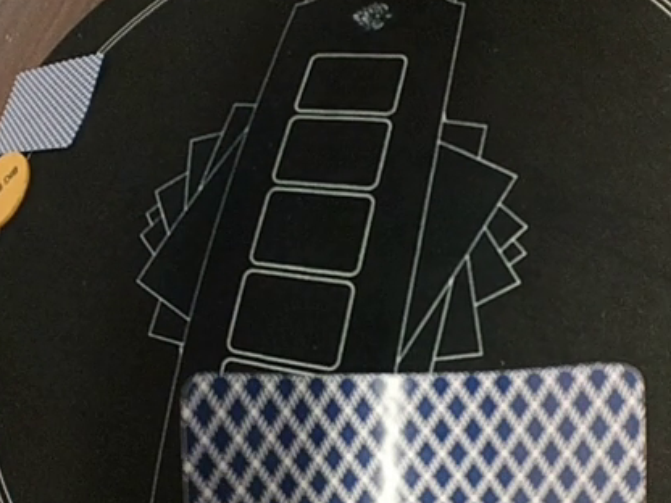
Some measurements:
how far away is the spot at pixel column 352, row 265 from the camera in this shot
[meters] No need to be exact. Around 0.20 m.
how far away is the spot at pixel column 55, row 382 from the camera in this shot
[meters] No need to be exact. Around 0.22 m.
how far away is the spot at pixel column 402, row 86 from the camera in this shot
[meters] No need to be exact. Around 0.22 m.
